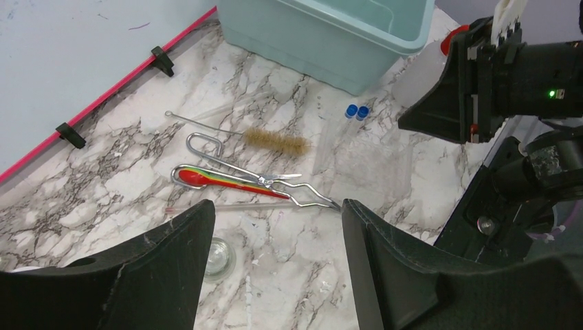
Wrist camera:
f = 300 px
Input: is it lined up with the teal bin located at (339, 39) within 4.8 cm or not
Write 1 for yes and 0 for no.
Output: 0
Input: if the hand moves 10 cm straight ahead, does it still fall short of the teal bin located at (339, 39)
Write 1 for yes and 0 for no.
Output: 1
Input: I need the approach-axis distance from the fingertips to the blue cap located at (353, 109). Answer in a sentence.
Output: The forward distance from the fingertips along the gripper's pointing direction to the blue cap located at (353, 109) is 21.5 cm.
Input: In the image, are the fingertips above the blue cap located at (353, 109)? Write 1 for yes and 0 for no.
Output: 0.
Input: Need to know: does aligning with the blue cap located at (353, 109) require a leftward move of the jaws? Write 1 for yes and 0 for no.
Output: 0
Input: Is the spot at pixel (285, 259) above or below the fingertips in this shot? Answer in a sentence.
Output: In the shot, the spot at pixel (285, 259) is below the fingertips.
